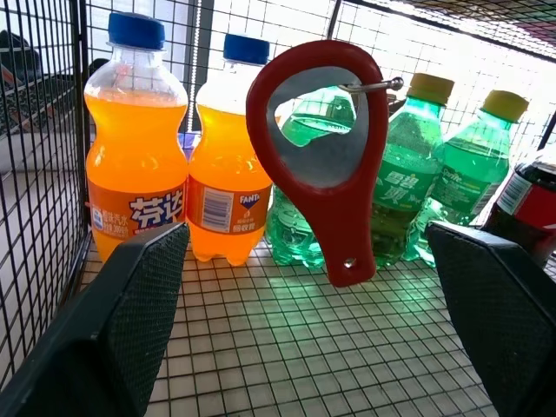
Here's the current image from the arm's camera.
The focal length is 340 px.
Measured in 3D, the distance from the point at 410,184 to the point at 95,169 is 215 millimetres.
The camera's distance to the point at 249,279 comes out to 257 millimetres.
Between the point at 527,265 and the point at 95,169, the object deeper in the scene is the point at 95,169.
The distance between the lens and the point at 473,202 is 285 millimetres.
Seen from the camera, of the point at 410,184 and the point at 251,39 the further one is the point at 410,184.
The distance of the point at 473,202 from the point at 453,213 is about 17 millimetres.
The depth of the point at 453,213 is 293 millimetres.
